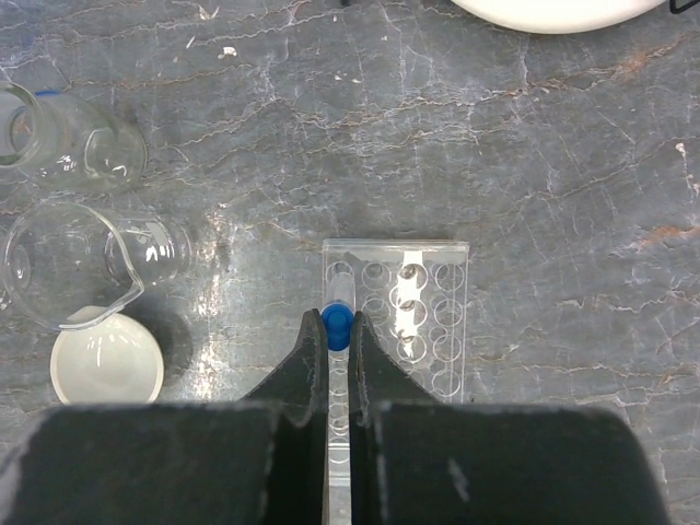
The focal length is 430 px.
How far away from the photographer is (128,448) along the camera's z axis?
32 millimetres

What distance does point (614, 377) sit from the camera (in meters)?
0.257

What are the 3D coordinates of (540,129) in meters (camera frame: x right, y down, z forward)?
(0.112, -0.077, 0.245)

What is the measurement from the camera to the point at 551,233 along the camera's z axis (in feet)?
0.821

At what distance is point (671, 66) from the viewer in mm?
241

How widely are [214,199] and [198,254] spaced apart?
3.4 cm

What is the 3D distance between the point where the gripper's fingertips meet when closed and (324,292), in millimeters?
107

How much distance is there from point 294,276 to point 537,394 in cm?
16.4

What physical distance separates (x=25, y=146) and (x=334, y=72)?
0.156 meters

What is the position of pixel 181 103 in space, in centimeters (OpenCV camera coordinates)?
(-9.7, -9.3, 24.7)

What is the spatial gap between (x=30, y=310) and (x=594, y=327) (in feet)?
0.977

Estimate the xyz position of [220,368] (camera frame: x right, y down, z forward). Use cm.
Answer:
(-7.8, 6.4, 26.0)

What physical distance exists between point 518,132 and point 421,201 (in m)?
0.069

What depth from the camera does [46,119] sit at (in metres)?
0.176

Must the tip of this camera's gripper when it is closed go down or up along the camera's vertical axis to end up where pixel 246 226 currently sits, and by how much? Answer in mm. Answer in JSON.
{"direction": "up", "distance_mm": 42}

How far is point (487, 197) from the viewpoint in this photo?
0.817 feet

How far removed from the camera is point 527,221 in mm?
250

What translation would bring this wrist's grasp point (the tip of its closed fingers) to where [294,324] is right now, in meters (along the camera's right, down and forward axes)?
(-0.030, 0.016, 0.108)

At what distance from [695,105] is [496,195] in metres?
0.124

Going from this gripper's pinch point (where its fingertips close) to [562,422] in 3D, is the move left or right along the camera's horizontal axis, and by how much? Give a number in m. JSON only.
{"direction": "right", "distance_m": 0.019}

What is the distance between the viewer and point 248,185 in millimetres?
251

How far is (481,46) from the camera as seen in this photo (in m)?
0.242
